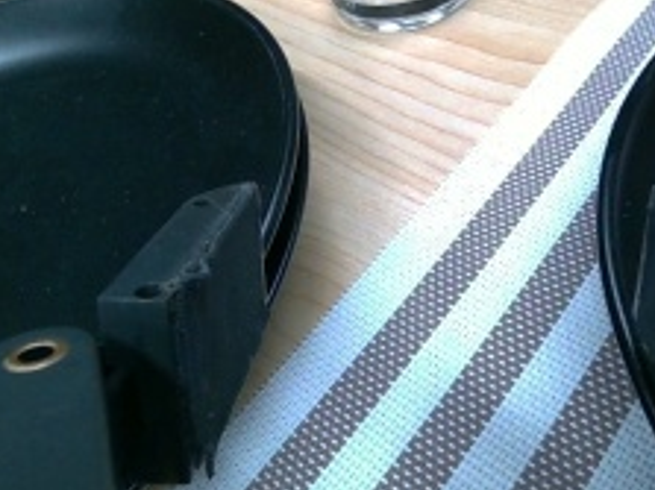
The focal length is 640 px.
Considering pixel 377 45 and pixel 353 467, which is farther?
pixel 377 45

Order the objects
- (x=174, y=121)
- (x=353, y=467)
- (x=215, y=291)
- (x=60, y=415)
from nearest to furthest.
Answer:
(x=60, y=415) < (x=215, y=291) < (x=353, y=467) < (x=174, y=121)

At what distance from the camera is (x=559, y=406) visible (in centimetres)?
13.1

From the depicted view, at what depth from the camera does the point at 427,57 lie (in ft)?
0.705

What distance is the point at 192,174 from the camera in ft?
0.595

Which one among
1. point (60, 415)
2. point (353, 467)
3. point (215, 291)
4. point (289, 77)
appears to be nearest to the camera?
point (60, 415)

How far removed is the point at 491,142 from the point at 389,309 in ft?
0.202

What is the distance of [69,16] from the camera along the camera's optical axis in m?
0.234

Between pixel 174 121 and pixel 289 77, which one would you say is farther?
pixel 174 121

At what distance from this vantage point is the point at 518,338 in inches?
5.65

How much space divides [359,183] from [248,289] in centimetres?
9.7

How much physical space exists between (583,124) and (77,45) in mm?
176

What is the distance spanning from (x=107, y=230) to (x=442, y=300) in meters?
0.091

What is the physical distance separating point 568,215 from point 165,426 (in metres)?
0.119

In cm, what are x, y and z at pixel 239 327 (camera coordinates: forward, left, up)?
(9.3, 1.2, -1.2)

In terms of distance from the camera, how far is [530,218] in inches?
6.39

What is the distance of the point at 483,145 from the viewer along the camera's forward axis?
183 mm

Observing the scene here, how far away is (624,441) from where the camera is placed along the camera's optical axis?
12.4cm

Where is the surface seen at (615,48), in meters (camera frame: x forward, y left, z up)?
(0.192, -0.092, 0.063)

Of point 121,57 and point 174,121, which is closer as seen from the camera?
point 174,121

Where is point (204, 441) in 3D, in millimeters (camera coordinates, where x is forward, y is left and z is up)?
(79, 14, -23)

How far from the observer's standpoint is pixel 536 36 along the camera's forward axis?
20.6cm
